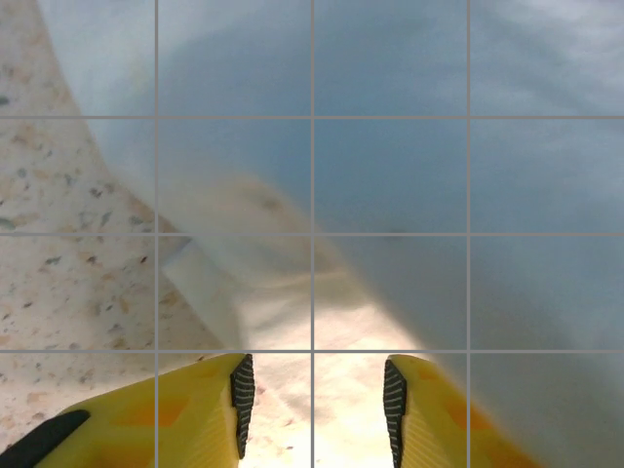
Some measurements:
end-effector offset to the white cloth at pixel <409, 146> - right: 1.0 inches, then up: 1.8 inches, then forward: 1.5 inches
